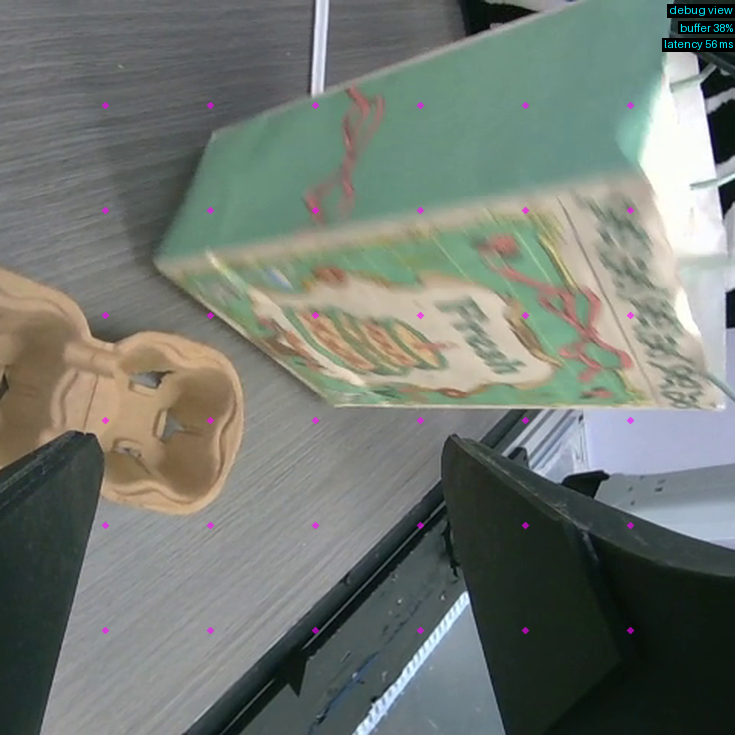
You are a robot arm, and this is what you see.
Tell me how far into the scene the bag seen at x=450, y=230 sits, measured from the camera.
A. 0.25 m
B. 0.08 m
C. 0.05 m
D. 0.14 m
A
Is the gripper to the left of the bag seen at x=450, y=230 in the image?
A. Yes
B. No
A
